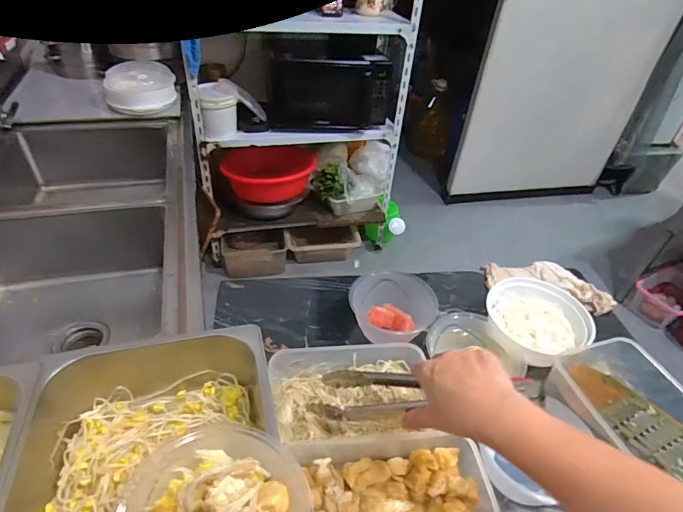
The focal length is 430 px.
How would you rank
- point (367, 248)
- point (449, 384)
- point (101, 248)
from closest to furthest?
point (449, 384), point (101, 248), point (367, 248)

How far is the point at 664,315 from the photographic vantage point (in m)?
2.22

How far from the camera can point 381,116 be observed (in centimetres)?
181.7

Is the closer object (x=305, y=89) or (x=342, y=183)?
(x=305, y=89)

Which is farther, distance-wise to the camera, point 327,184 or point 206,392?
point 327,184

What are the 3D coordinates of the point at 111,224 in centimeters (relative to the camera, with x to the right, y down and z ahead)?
(-63.5, -8.8, 118.1)

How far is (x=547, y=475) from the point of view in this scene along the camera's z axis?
1.019 ft

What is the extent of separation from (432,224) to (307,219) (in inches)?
33.00

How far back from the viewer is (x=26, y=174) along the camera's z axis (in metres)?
1.29

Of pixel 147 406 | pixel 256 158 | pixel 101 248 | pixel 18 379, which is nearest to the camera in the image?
pixel 18 379

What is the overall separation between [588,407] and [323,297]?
449 mm

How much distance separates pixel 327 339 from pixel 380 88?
1.32 meters

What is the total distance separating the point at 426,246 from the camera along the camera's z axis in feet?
7.92

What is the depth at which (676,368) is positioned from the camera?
1.92 meters

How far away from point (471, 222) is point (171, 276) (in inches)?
77.40

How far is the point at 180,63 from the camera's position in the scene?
4.832ft

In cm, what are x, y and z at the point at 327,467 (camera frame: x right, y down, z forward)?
(-1.6, 25.5, 51.4)

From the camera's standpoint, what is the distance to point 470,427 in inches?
13.88

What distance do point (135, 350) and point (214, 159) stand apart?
4.321 feet

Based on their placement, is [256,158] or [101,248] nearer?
[101,248]

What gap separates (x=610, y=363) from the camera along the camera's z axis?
71.1 cm

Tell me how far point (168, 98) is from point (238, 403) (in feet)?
3.88

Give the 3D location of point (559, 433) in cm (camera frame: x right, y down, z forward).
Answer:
(16.2, 13.2, 31.8)
